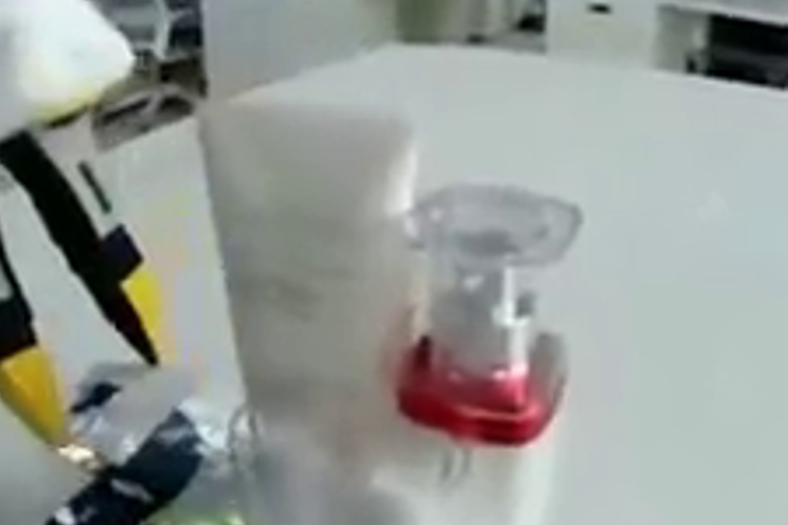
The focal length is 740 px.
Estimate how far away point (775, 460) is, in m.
0.310
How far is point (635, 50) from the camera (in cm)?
223.9
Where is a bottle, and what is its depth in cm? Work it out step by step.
Location: (481, 369)
Opposite edges: (414, 428), (553, 440)
Span in pixels = √((553 − 414)² + (440 − 428)²) = 140 px
Physical span ≈ 3.3 cm
Distance = focal length × physical span ÷ span in pixels = 740 × 3.3 ÷ 140 = 17.4 cm
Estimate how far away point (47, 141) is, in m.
0.283
